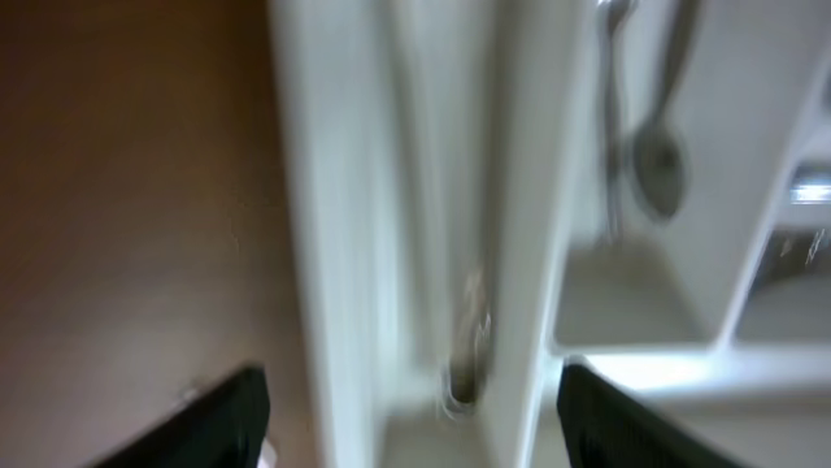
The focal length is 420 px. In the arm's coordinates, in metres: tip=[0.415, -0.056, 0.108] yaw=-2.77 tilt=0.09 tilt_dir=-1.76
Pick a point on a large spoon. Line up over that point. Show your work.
Large spoon: at (658, 167)
Going straight down, the gripper lands at: (403, 216)
Offset right in the picture ≈ 0.119 m
Offset up in the picture ≈ 0.024 m
Picture right, in the arm's axes = (cos(yaw), sin(yaw)) = (cos(-2.77), sin(-2.77)) = (-0.932, -0.363)
Picture up, in the arm's axes = (-sin(yaw), cos(yaw)) = (0.363, -0.932)
Move = offset right · picture right + offset up · picture up = 0.119 · (-0.932, -0.363) + 0.024 · (0.363, -0.932) = (-0.102, -0.066) m
Goal = tip + move = (0.415, -0.056) + (-0.102, -0.066) = (0.313, -0.122) m
Distance to move = √((-0.102)² + (-0.066)²) = 0.121 m
Lined up before the move (within 0.02 m)? 0.121 ≥ 0.02, so no
